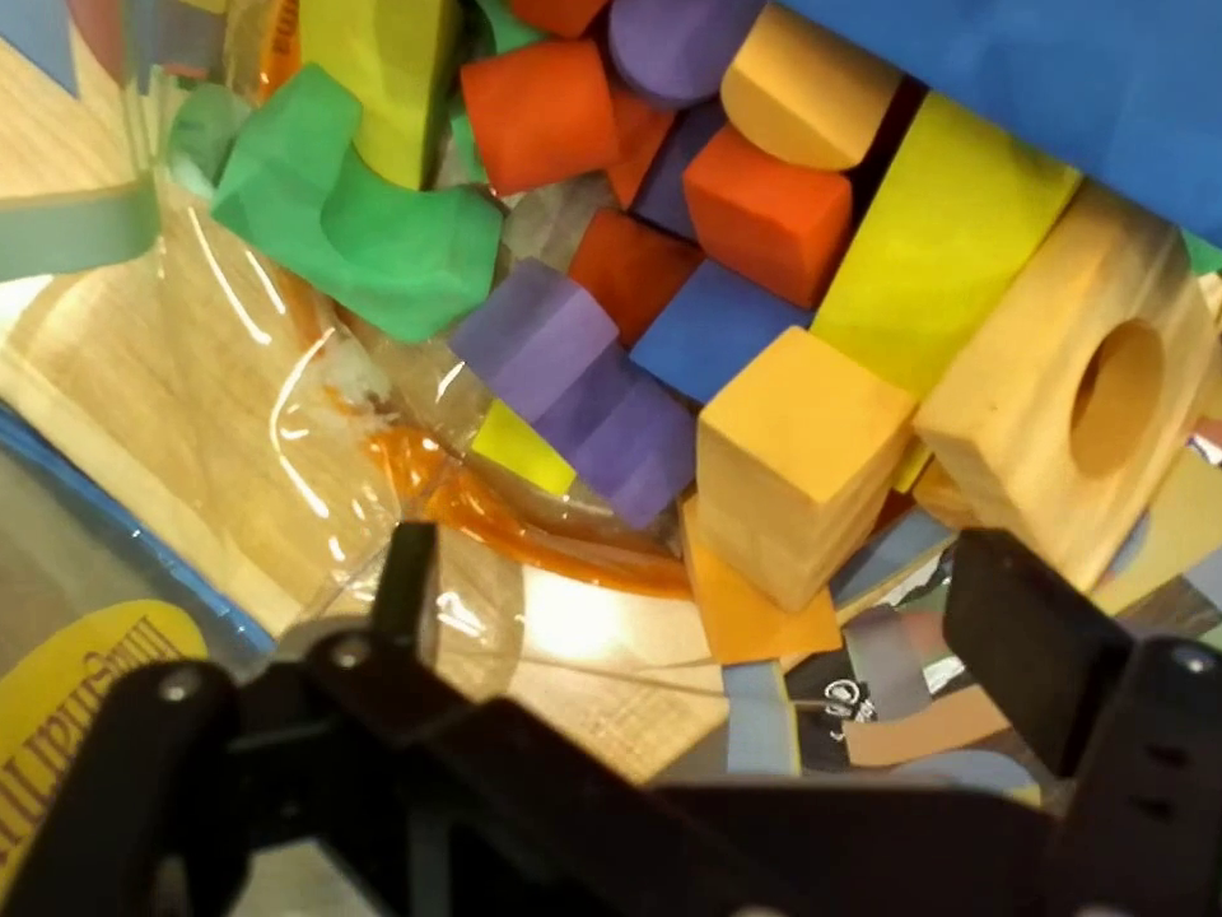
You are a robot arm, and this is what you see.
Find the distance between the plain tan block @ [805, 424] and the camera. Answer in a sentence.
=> From the viewpoint of this photo, the plain tan block @ [805, 424] is 216 millimeters away.
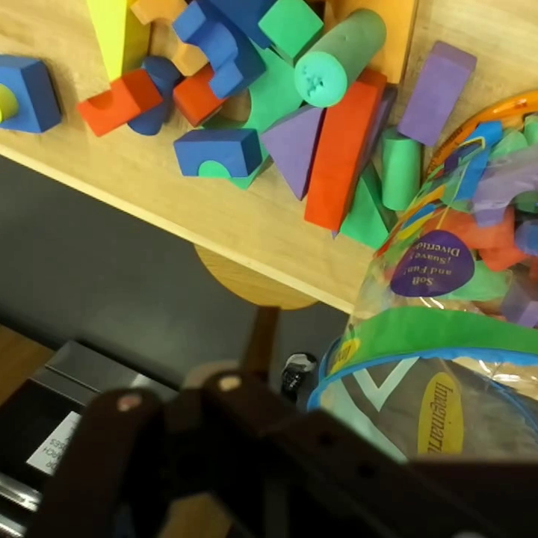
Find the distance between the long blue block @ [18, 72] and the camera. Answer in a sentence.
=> From the viewpoint of this photo, the long blue block @ [18, 72] is 600 millimeters away.
